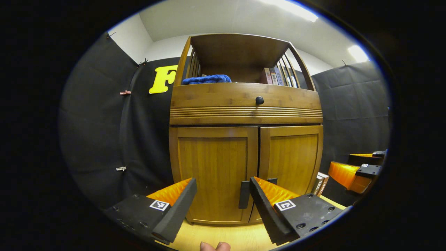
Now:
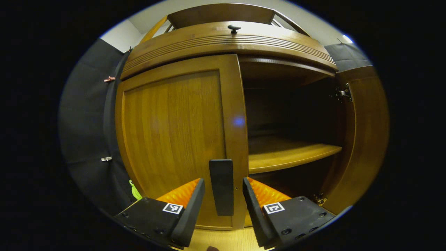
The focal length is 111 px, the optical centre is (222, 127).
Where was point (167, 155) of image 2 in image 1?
[213, 179]
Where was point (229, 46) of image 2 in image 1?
[254, 119]
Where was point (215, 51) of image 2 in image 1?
[246, 123]
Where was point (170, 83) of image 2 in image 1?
[219, 141]
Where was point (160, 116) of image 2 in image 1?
[212, 159]
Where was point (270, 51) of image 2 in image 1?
[278, 122]
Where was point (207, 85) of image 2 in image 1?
[240, 146]
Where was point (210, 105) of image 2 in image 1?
[241, 156]
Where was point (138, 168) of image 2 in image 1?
hidden
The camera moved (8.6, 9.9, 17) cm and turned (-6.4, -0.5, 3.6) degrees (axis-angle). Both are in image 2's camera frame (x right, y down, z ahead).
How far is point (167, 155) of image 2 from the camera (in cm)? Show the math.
Same point in image 1: (213, 179)
Lens distortion: too large to triangulate
Depth by eye ~ 17.8 cm
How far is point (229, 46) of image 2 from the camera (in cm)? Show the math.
Same point in image 1: (254, 119)
Lens distortion: too large to triangulate
Depth by eye ~ 15.3 cm
